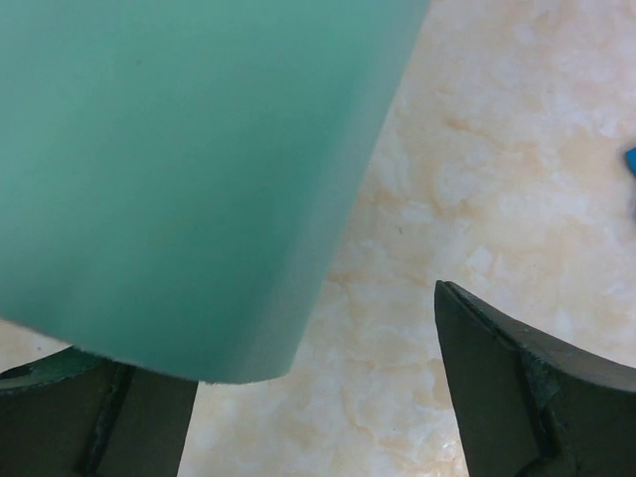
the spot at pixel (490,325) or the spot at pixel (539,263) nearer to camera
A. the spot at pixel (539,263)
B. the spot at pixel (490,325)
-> B.
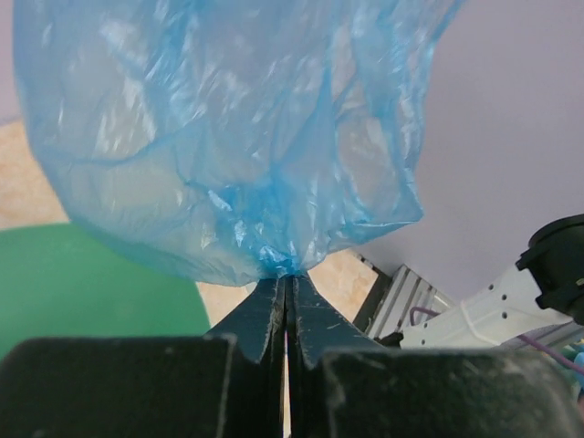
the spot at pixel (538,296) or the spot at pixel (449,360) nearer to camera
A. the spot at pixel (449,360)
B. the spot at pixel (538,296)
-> A.
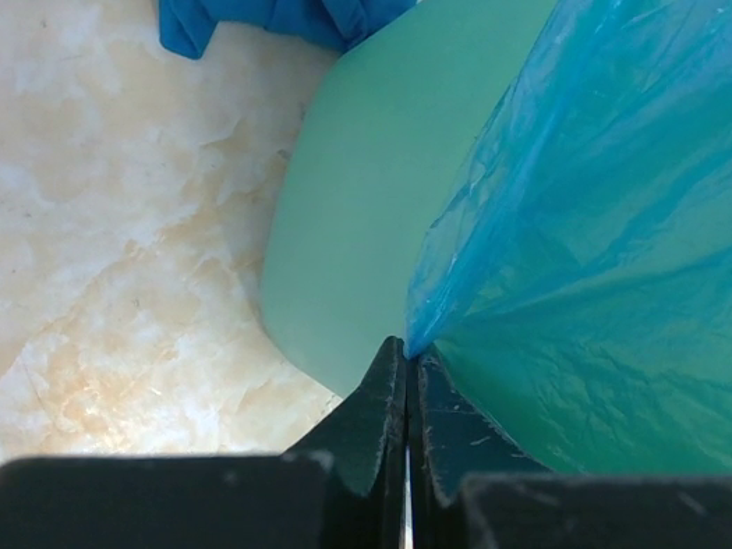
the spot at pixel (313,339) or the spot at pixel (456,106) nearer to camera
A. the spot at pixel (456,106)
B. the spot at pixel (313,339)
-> A.
